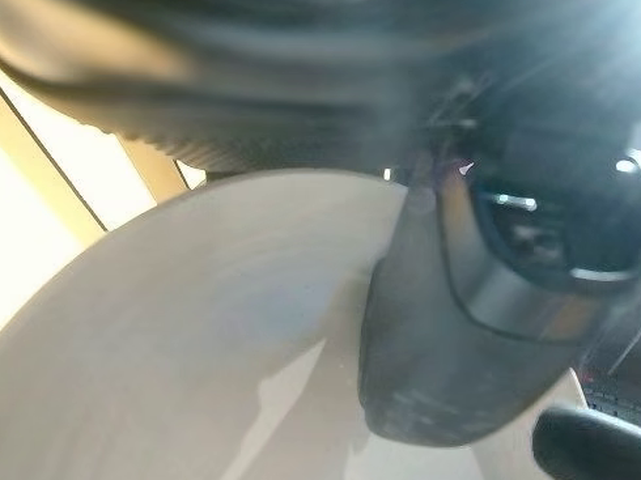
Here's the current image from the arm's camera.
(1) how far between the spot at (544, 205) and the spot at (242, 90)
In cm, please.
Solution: 5.4 cm
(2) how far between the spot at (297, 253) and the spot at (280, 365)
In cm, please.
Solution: 3.8 cm
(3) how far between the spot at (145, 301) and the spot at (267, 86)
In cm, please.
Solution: 6.0 cm
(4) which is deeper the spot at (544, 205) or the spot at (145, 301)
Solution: the spot at (145, 301)
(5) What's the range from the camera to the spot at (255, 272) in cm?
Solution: 10.2 cm
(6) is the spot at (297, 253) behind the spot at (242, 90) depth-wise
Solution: yes
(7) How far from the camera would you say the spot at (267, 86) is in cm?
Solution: 5.5 cm
